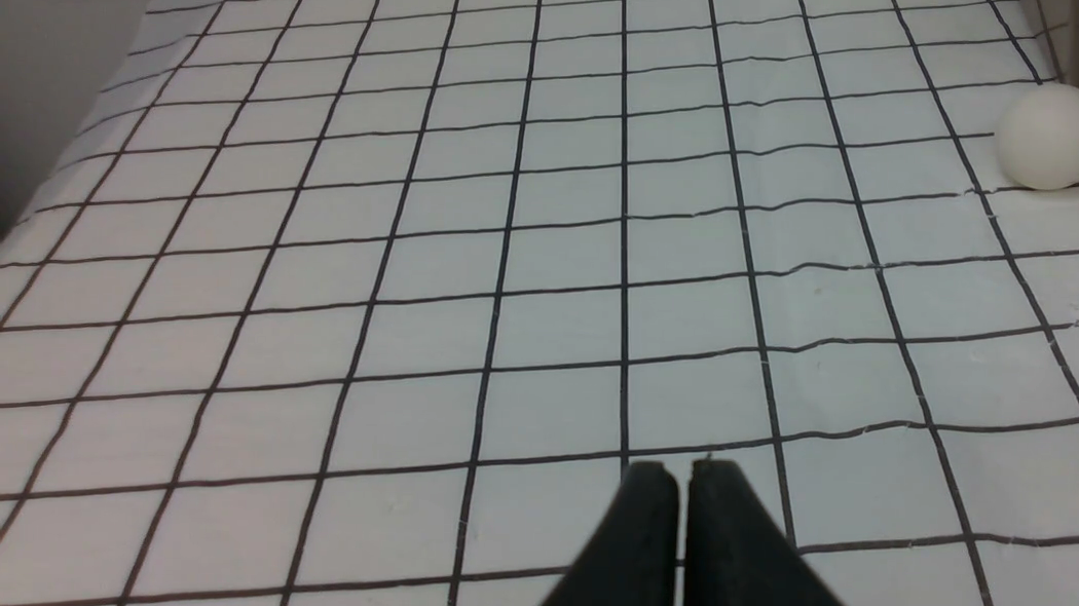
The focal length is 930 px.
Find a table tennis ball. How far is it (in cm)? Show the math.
Pixel: (1052, 120)
Edge pixels: (1027, 92), (1073, 183)
Apparent size = sqrt((1073 - 1027)^2 + (183 - 92)^2) = 102 px
Physical size: about 4.0 cm
Depth = focal length * physical size / apparent size = 930 * 4.0 / 102 = 36.5 cm
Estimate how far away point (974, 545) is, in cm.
25.9
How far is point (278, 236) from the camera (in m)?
0.386
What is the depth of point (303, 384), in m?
0.322
